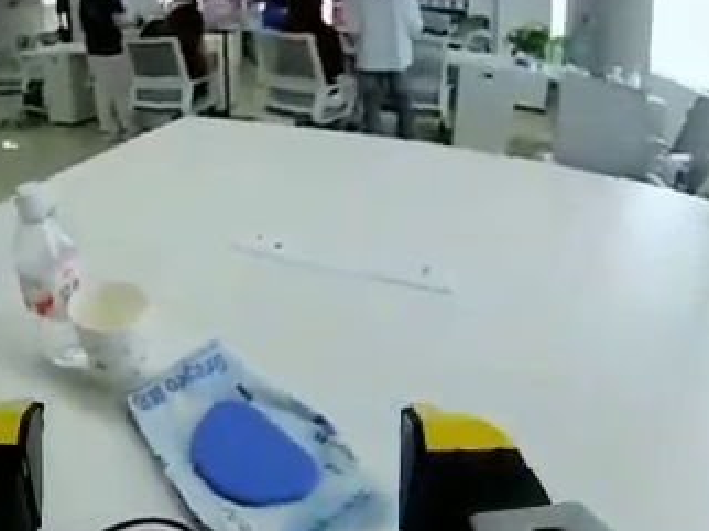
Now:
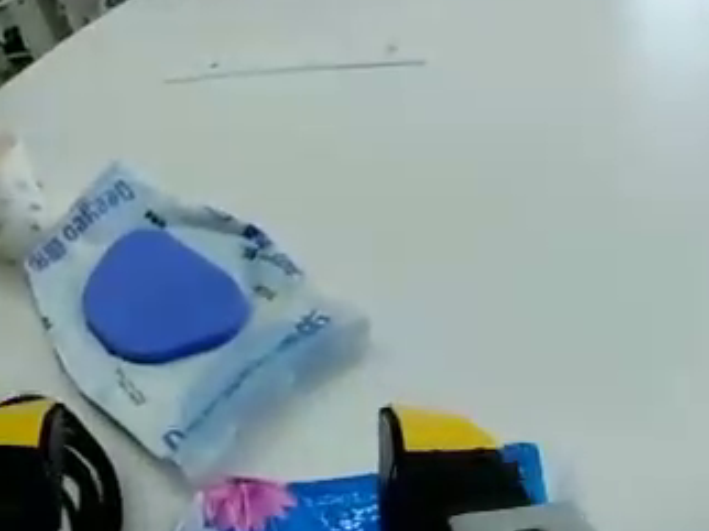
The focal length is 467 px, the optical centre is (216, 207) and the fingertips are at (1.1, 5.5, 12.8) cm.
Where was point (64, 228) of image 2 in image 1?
[166, 380]
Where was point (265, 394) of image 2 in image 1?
out of view
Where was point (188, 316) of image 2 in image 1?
[276, 476]
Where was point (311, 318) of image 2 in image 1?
[364, 491]
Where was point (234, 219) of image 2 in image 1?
[308, 408]
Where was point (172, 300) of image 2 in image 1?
[264, 462]
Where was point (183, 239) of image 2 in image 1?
[268, 415]
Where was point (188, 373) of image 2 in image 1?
[279, 516]
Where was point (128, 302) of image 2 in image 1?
[229, 457]
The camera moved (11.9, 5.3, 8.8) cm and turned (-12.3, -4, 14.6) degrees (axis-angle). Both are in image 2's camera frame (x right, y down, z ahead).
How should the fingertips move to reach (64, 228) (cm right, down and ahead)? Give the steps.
In image 1: (166, 380)
Lens distortion: small
Corrected for the turn = (166, 380) rotated by (12.3, 4, -14.6) degrees = (231, 276)
Parallax in x = 231 - 64 = 167 px
Pixels from centre = 231 - 216 = 15 px
Depth = (focal length * move right - pixels from centre * move ahead) / parallax = (467 * 11.9 - 15 * 8.8) / 167 = (5557.3 - 132) / 167 = 5425.3 / 167 = 32.5 cm
Right of the camera ~ -11.0 cm
Down from the camera ~ 1.5 cm
Offset = (right, down, depth) - fingertips = (-11.0, 1.5, 32.5) - (1.1, 5.5, 12.8) = (-12.1, -4.0, 19.7) cm
Is that point where the fingertips would close? no
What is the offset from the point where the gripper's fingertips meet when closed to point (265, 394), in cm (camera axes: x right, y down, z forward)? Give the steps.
In image 1: out of view, so can't triangulate
Depth ~ 18.0 cm
Right of the camera ~ 2.0 cm
Down from the camera ~ 7.7 cm
Offset = (right, down, depth) - fingertips = (2.0, 7.7, 18.0) - (1.1, 5.5, 12.8) = (0.9, 2.2, 5.2) cm
Is that point where the fingertips would close? no
